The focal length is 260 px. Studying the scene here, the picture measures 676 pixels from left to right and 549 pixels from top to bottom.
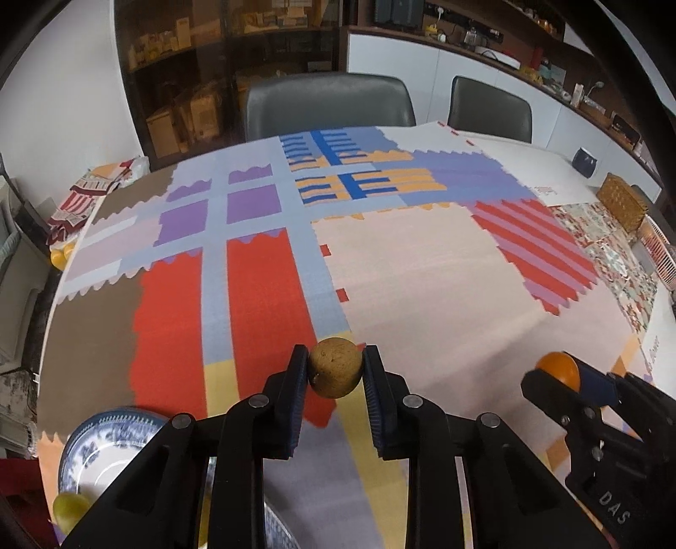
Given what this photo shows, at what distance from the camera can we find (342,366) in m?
0.104

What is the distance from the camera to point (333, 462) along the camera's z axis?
0.131 m

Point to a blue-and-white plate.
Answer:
(106, 448)

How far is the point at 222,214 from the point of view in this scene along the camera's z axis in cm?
26.2

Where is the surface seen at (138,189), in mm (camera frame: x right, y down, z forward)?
(-321, -160, 314)

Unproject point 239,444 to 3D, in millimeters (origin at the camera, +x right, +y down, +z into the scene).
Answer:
(-26, 42, 58)

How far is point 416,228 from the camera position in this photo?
25.4 centimetres

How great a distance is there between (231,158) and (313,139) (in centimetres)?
13.9

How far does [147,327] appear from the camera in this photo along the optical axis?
17.8 centimetres

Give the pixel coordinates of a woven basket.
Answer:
(623,203)

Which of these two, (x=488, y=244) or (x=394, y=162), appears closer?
(x=488, y=244)

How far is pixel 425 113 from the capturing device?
0.896 metres

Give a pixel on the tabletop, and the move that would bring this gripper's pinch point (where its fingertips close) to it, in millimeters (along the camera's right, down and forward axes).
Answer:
(423,270), offset (78, -49, 89)

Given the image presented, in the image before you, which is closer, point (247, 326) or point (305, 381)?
point (305, 381)

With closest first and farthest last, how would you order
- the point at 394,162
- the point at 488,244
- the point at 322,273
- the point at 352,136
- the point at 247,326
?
the point at 247,326 < the point at 322,273 < the point at 488,244 < the point at 394,162 < the point at 352,136

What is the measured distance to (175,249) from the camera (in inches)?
9.08

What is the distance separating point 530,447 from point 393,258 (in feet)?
0.662

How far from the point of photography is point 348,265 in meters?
0.221

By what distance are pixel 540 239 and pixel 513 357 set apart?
195 mm

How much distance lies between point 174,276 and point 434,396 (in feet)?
0.787

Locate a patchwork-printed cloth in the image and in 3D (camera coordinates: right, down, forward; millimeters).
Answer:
[262,296], at (-57, 7, 200)
